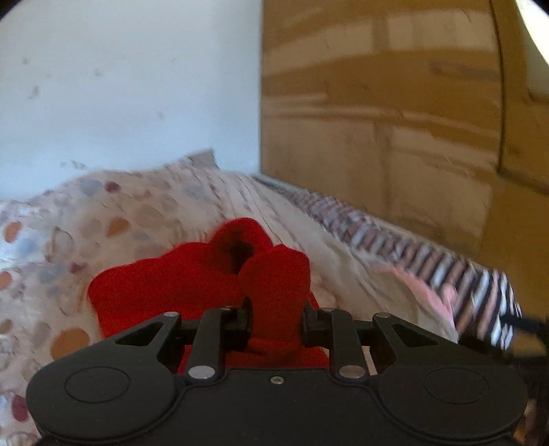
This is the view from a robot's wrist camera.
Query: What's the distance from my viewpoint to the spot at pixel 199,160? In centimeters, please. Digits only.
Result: 117.1
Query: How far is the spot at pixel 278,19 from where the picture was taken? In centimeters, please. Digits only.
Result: 106.5
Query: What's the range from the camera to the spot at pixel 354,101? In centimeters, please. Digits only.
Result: 85.0
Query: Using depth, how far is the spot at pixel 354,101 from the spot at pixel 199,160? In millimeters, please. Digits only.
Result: 758
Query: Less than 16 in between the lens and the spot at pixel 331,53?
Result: No.
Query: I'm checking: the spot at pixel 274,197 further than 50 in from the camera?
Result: No.
